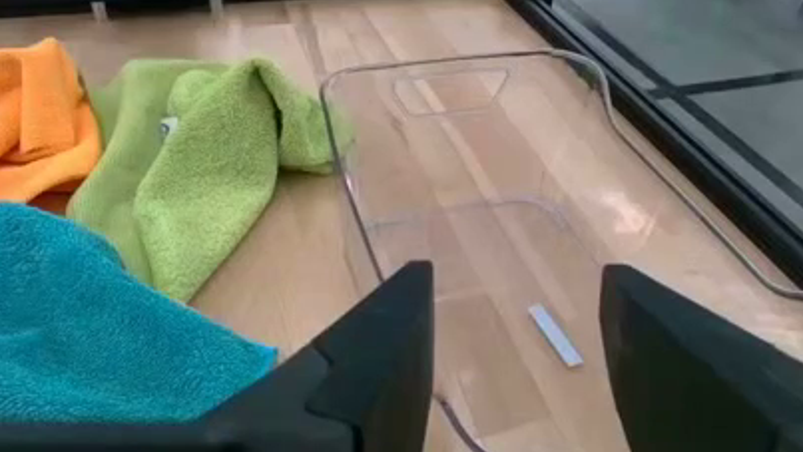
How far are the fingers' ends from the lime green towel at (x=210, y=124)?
around 13.8 in
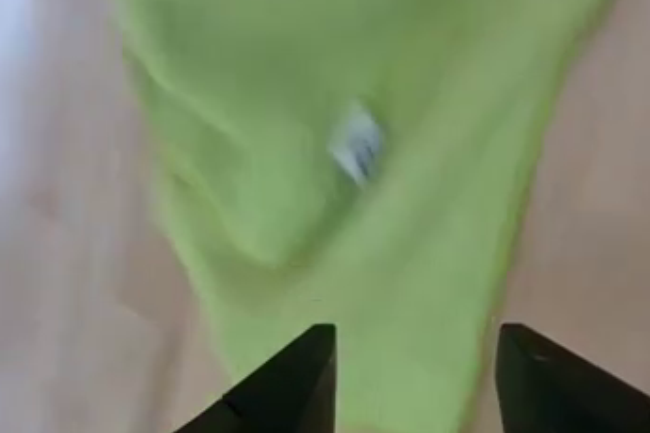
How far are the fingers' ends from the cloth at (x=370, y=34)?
around 5.5 in
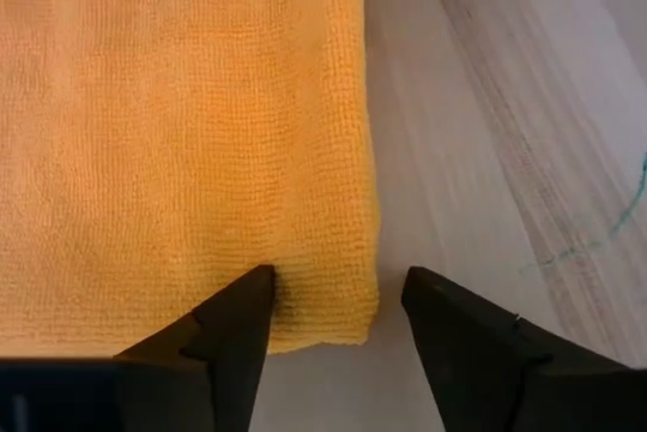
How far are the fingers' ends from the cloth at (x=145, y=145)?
around 2.8 in
